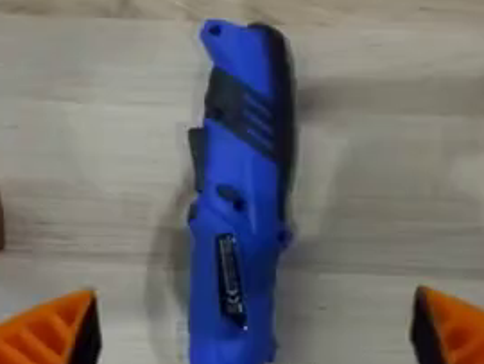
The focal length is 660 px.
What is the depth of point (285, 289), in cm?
38.3
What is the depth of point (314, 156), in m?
0.37
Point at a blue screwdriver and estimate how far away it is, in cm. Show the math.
Location: (242, 140)
Edges: (190, 230), (289, 230)
Size in the image = 289 − 190 = 99 px
Real size ≈ 5.2 cm
Distance from the camera = focal length × real size ÷ size in the image = 660 × 5.2 ÷ 99 = 34.7 cm
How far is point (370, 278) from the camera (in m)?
0.38
